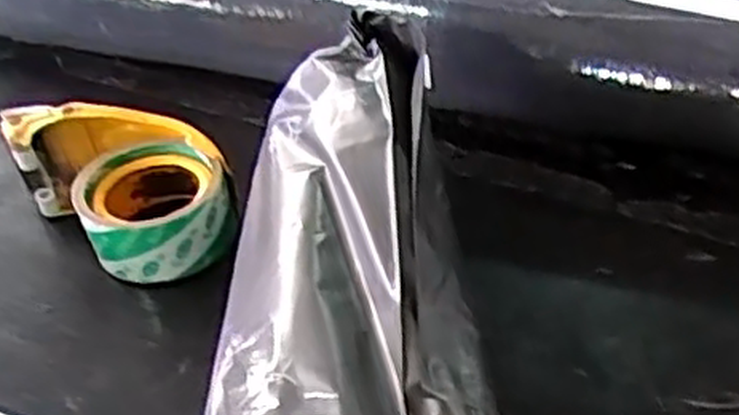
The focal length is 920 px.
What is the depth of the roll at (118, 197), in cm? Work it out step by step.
Edges: (29, 190), (234, 190)
Physical span ≈ 13.0 cm
Span in pixels = 234 − 29 = 205 px
Distance = focal length × physical span ÷ span in pixels = 920 × 13.0 ÷ 205 = 58.3 cm
